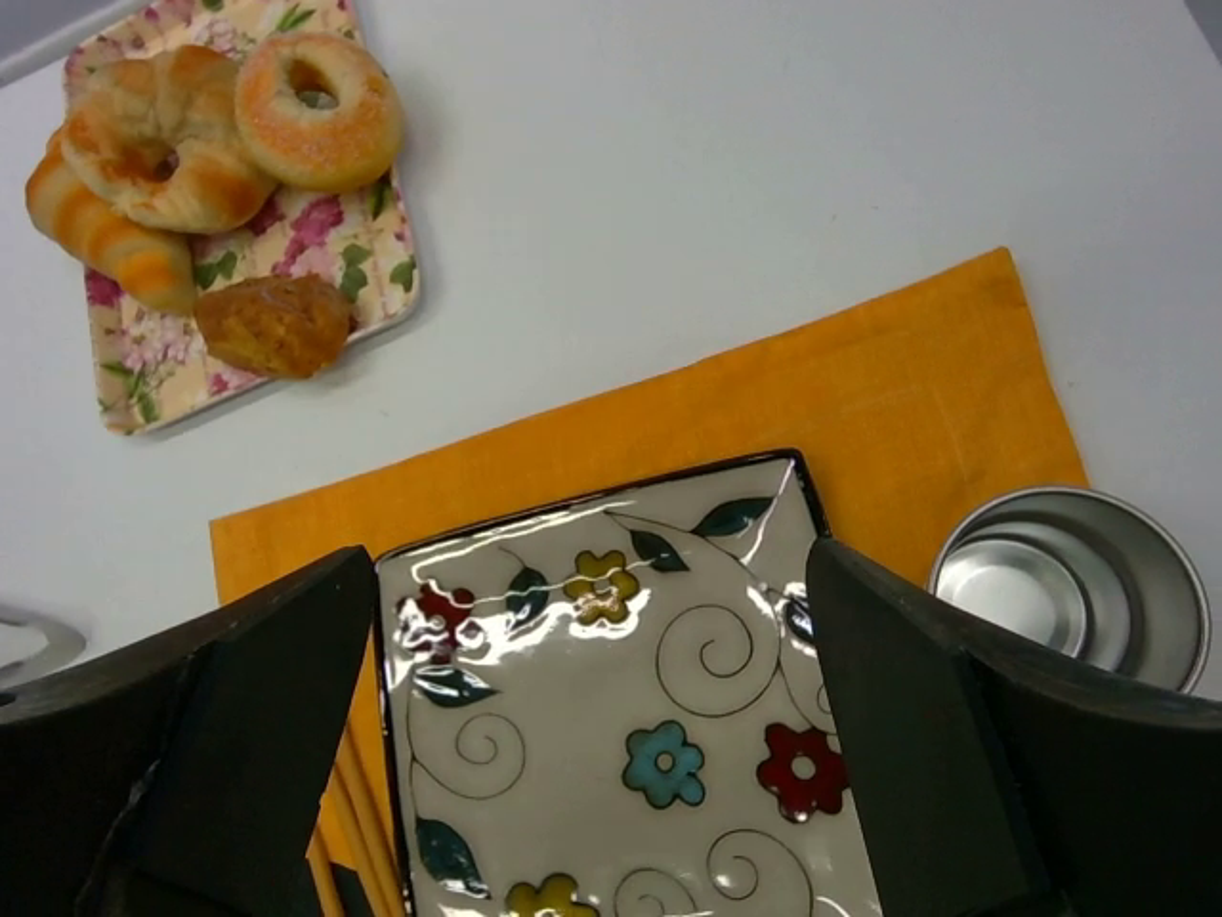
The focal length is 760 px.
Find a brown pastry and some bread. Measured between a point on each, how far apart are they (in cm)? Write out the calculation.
Brown pastry: pixel (273, 325), depth ≈ 37.7 cm
Bread: pixel (155, 144), depth ≈ 41.8 cm
Gap in the image plane ≈ 13.9 cm
Depth gap = 41.8 − 37.7 = 4.1 cm
Straight-line distance = √(gap in the image plane² + depth gap²) = √(13.9² + 4.1²) = 14.5 cm
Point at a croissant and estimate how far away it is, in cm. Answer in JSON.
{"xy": [142, 258], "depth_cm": 42.2}
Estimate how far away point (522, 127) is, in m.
0.416
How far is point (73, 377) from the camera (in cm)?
46.4
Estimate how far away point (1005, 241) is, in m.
0.334
